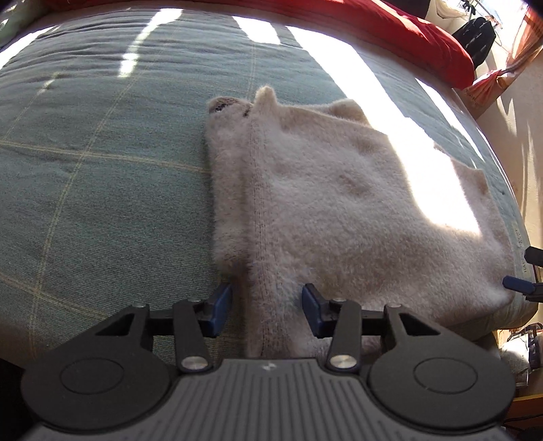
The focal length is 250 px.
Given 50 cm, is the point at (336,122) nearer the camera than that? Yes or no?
yes
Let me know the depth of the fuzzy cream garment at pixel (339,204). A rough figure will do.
21 cm
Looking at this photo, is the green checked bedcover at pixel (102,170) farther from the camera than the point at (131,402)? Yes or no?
yes
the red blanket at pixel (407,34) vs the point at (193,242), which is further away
the red blanket at pixel (407,34)
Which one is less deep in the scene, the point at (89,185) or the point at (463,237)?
the point at (89,185)
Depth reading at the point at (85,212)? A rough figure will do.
18 cm
